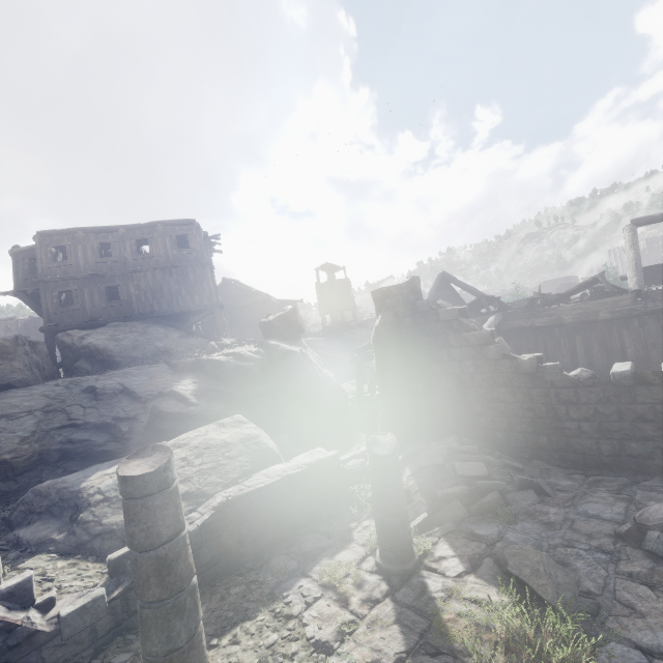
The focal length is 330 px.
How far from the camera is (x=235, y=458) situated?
31.0 ft

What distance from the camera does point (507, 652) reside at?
13.4ft

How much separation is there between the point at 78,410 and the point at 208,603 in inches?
384

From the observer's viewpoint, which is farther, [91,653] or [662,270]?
[662,270]

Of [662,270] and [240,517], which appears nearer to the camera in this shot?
[240,517]

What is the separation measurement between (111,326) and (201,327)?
446 inches

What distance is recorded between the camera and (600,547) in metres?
5.45

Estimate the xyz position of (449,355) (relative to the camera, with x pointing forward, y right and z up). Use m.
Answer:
(10.20, 3.62, -0.75)

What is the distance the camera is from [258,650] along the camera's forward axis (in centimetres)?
460

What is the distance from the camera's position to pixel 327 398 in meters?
16.3

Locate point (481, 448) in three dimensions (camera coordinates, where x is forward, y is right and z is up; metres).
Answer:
(9.02, 4.07, -3.17)

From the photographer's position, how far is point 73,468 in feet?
35.9

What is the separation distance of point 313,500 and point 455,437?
4.43m

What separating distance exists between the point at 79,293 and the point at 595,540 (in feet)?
81.2

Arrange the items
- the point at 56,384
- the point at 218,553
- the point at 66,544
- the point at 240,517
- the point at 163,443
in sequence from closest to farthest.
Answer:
the point at 163,443 → the point at 218,553 → the point at 240,517 → the point at 66,544 → the point at 56,384

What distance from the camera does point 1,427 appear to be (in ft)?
34.7

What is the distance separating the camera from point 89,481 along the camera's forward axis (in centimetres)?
852

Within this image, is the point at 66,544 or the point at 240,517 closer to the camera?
the point at 240,517

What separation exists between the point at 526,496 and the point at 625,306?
9.18 metres

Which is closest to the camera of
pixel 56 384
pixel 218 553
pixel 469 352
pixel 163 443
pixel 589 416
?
pixel 163 443

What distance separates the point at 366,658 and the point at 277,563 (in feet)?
8.60

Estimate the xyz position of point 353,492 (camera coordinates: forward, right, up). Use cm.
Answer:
(862, 58, -419)

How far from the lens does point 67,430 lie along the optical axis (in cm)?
1155
